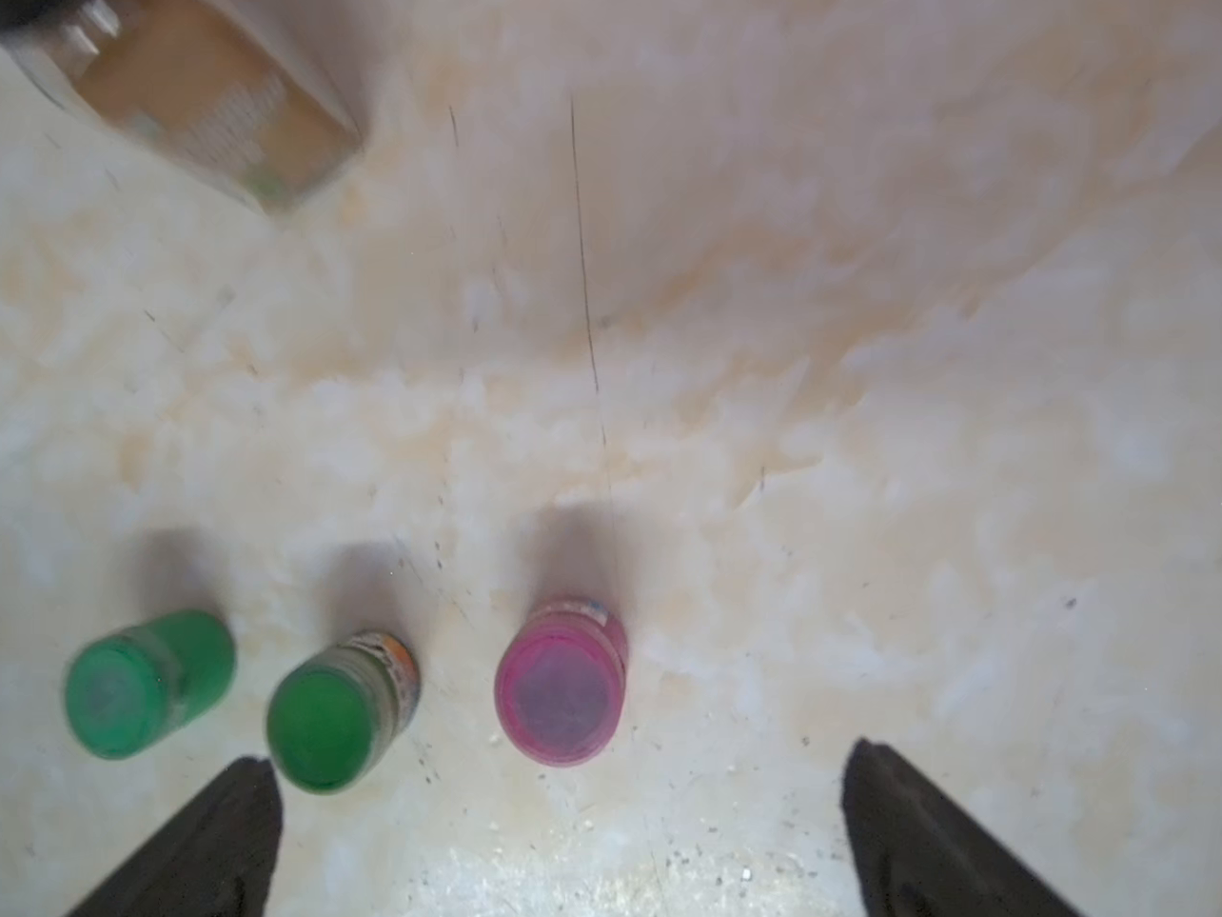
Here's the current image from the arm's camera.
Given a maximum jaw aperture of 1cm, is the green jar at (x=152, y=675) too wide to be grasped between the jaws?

Yes.

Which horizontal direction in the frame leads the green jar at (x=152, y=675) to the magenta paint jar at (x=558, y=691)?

Right.

